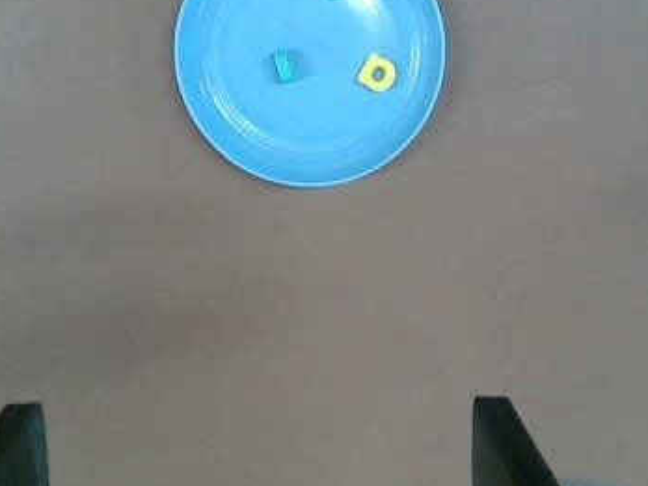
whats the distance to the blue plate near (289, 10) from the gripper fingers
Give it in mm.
410 mm.
